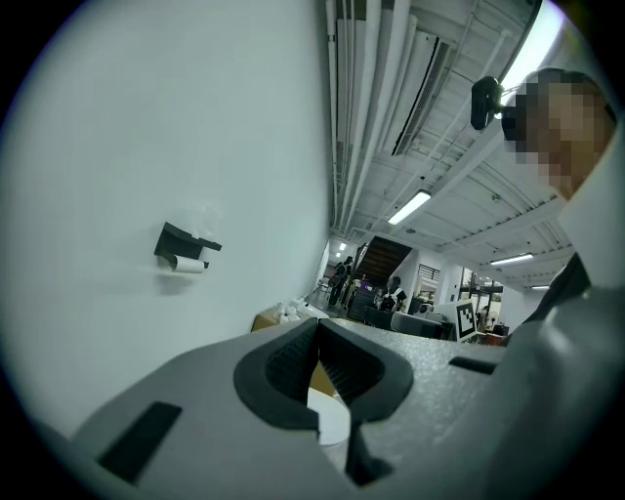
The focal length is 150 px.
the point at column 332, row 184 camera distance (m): 2.40
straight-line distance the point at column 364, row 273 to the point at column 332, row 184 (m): 3.34
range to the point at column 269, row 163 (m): 0.68
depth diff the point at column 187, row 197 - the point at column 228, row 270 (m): -0.30
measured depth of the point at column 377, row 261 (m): 4.42
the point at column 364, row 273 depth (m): 4.73
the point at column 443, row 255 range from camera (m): 3.53
